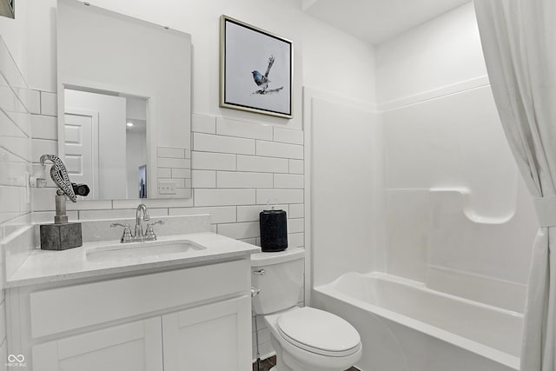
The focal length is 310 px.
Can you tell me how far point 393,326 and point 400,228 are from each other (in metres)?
0.98

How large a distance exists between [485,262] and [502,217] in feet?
1.03

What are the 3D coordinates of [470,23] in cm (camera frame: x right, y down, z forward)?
(132, -111, 210)

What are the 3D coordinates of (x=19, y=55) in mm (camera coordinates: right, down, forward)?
(-988, -498, 1172)

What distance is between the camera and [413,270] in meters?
2.40

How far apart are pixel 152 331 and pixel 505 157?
215 cm

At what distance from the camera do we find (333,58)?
2.42 metres

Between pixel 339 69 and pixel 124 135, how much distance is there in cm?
170

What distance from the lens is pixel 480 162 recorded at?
6.64 ft

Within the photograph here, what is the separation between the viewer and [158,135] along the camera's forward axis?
1614 mm

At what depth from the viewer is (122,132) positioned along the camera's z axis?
152 centimetres

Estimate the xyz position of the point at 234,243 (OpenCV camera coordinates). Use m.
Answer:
(-0.20, 0.26, 1.38)

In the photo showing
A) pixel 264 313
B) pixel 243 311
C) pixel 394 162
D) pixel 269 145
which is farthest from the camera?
pixel 394 162

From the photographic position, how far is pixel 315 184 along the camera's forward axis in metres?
2.23

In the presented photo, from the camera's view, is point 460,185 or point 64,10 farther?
point 460,185

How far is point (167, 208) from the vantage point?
5.39 ft

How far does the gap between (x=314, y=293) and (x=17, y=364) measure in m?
1.67

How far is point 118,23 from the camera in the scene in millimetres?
1500

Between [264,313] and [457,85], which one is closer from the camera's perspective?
[264,313]

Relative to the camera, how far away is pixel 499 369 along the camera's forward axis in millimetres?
1307

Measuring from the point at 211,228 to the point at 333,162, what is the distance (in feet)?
3.52

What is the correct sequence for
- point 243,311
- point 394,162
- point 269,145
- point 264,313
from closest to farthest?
1. point 243,311
2. point 264,313
3. point 269,145
4. point 394,162

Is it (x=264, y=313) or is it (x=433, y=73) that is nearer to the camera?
(x=264, y=313)
